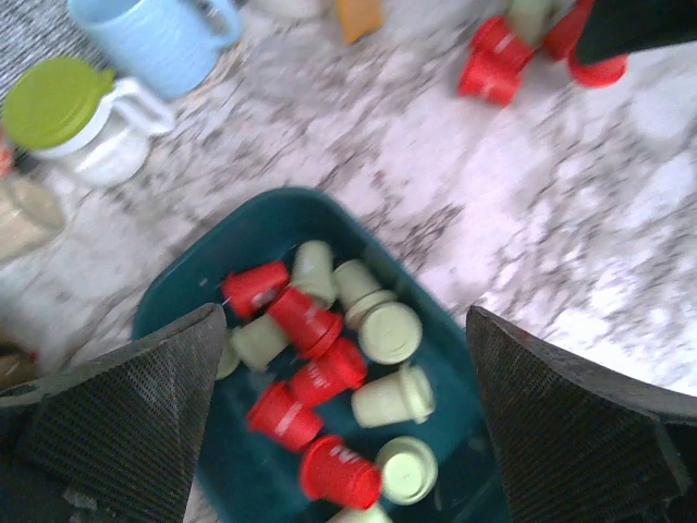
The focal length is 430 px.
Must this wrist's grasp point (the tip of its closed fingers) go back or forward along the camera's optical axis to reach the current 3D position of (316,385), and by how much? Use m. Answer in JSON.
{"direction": "forward", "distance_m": 0.119}

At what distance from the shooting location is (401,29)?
0.39 metres

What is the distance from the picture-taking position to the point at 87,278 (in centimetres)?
36.5

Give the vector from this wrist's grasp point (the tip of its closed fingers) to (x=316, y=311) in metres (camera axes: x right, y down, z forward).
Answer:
(-0.014, 0.012, 0.121)

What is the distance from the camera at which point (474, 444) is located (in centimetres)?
26.6

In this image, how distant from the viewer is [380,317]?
0.26 metres

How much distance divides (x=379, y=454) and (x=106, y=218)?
31.1cm

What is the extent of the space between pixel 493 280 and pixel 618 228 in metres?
0.09

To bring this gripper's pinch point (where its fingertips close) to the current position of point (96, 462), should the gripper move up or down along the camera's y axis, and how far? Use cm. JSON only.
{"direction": "down", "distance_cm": 1.9}

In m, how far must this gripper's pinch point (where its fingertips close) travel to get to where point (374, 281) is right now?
0.14

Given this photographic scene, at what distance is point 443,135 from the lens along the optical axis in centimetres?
34.4

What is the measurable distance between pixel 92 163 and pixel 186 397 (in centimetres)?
32.7

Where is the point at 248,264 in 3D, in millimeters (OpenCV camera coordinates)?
(-74, 1, 319)

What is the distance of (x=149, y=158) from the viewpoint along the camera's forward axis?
0.40 meters

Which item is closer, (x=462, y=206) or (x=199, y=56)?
(x=462, y=206)

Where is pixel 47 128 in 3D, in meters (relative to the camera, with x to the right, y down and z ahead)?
(-0.228, -0.103, 0.320)

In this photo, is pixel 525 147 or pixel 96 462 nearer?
pixel 96 462

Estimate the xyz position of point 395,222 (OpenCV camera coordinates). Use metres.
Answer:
(0.037, -0.031, 0.328)

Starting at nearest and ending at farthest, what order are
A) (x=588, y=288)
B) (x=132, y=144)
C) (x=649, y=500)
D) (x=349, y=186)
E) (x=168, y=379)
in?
(x=649, y=500) < (x=168, y=379) < (x=588, y=288) < (x=349, y=186) < (x=132, y=144)

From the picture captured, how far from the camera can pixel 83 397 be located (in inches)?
2.96

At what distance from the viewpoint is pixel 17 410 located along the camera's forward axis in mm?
63

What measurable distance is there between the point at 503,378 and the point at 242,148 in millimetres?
327

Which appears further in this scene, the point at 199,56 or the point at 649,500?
the point at 199,56

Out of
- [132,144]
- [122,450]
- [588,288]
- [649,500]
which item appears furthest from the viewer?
[132,144]

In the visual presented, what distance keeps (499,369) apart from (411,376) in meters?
0.14

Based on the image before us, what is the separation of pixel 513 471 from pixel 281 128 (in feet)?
1.10

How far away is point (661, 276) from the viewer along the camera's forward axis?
28.0 cm
